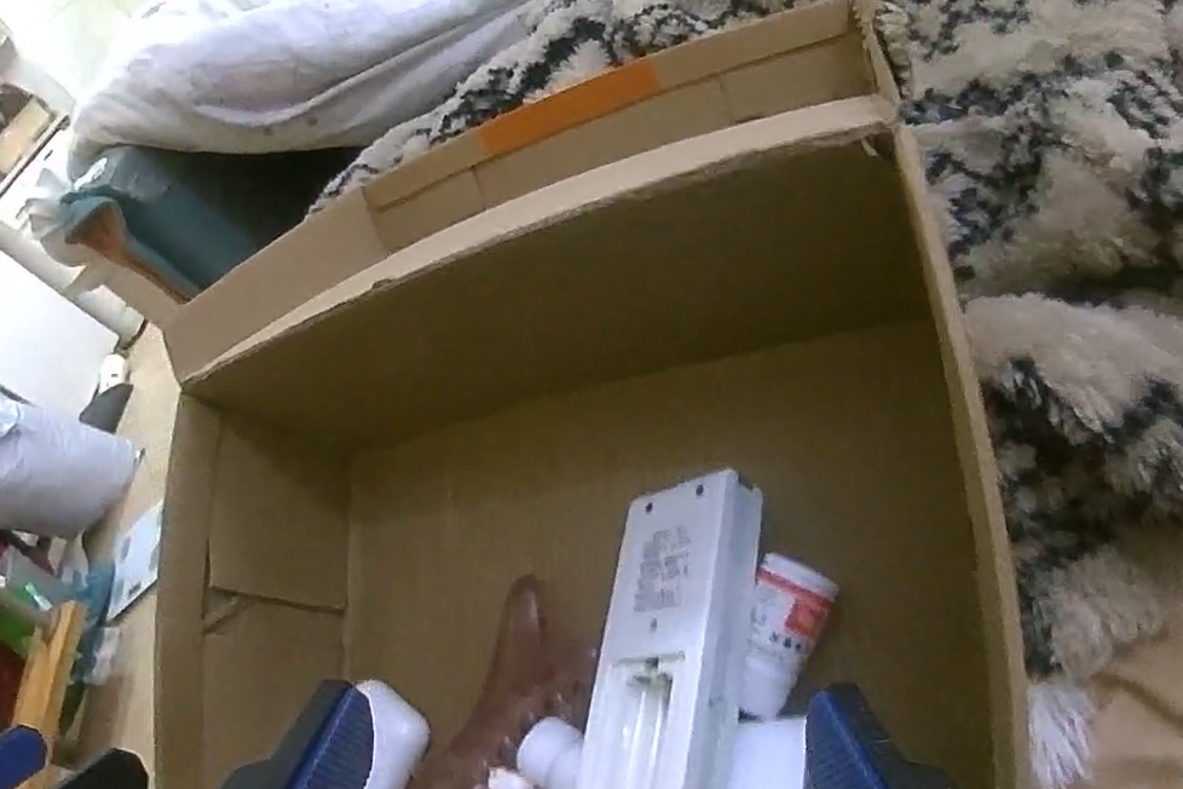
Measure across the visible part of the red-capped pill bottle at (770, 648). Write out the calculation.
Physical span ≈ 5.1 cm
Edges: (743, 717), (804, 564)
Span in pixels = √((804 − 743)² + (717 − 564)²) = 165 px
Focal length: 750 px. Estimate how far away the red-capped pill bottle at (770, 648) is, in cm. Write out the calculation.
Depth = focal length × physical span / span in pixels = 750 × 5.1 / 165 = 23.2 cm
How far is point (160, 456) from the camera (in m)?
1.759
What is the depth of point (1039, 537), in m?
0.202
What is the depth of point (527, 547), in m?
0.299
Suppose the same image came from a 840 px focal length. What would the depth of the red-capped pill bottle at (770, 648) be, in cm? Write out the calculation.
Depth = focal length × physical span / span in pixels = 840 × 5.1 / 165 = 26.0 cm
